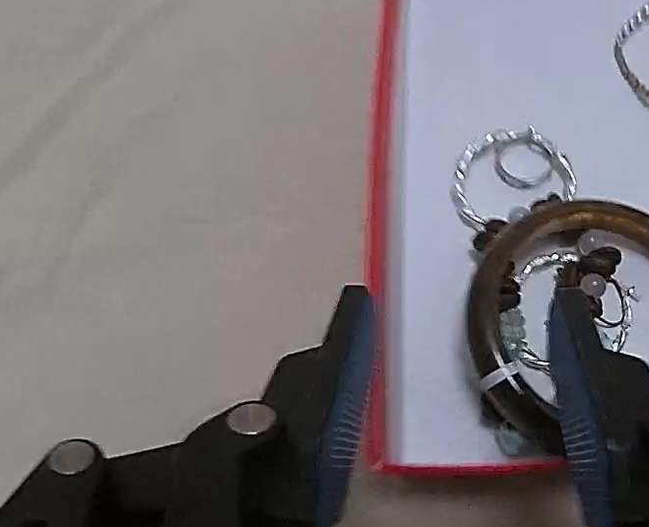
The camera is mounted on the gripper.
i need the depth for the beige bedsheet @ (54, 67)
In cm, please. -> That's 27.3 cm.
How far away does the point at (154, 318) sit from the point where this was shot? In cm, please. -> Approximately 19.9 cm.
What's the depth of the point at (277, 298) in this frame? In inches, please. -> Approximately 7.6 in.
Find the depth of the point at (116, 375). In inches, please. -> It's about 7.6 in away.
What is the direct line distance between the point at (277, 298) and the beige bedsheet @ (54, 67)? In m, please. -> roughly 0.178 m
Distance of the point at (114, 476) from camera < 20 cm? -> Yes
